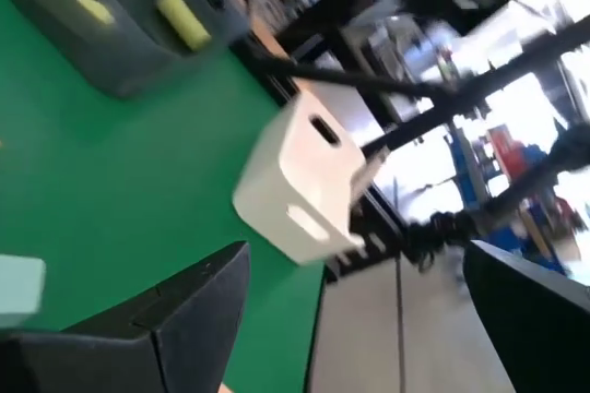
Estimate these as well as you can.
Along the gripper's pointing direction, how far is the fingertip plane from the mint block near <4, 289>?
2.0 in
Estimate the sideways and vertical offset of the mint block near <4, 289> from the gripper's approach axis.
Left 6.7 in / down 1.8 in
